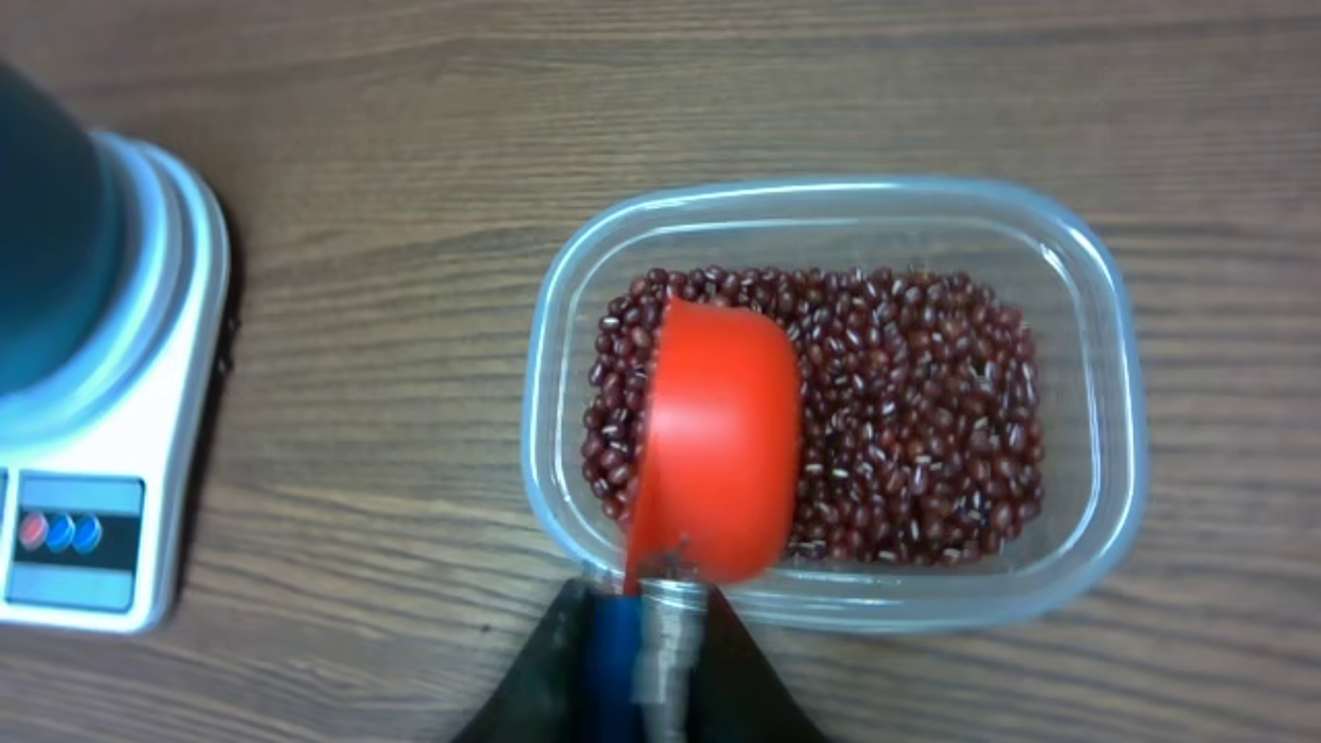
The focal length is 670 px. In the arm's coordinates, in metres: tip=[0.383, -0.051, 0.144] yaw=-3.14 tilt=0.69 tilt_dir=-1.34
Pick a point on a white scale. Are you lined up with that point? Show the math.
White scale: pixel (98, 426)
Spot straight below the gripper: (732, 568)
Offset right in the image: about -0.270 m
Offset up in the image: about 0.053 m
Image right, in the arm's axes = (cos(yaw), sin(yaw)) = (cos(-3.14), sin(-3.14)) = (-1.000, -0.002)
Image up, in the arm's axes = (-sin(yaw), cos(yaw)) = (0.002, -1.000)
Move = offset right * image right + offset up * image up = -0.270 * (-1.000, -0.002) + 0.053 * (0.002, -1.000) = (0.270, -0.052) m
New position = tip + move = (0.383, -0.051) + (0.270, -0.052) = (0.653, -0.103) m
Distance to move = sqrt(0.270^2 + (-0.052)^2) = 0.275 m
Lined up (within 0.02 m)? 0.275 >= 0.02, so no
